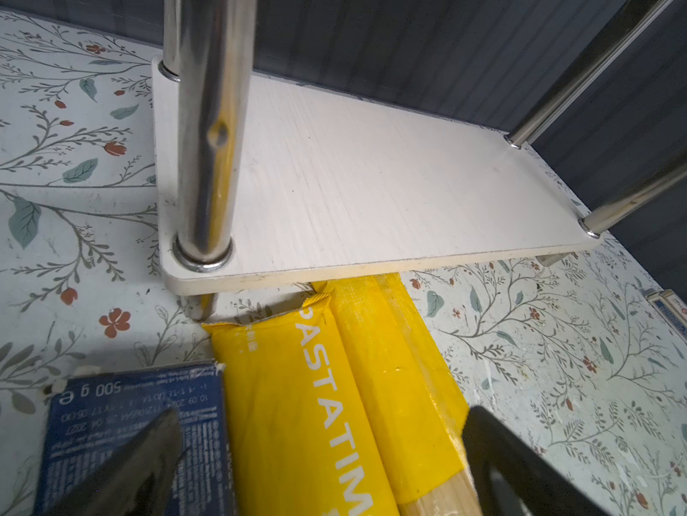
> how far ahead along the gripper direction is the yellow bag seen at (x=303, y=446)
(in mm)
32 mm.
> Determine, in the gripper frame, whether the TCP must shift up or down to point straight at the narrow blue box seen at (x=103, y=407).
Down.
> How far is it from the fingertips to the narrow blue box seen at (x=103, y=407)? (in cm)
10.2 cm.
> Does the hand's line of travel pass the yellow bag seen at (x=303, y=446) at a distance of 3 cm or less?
No.
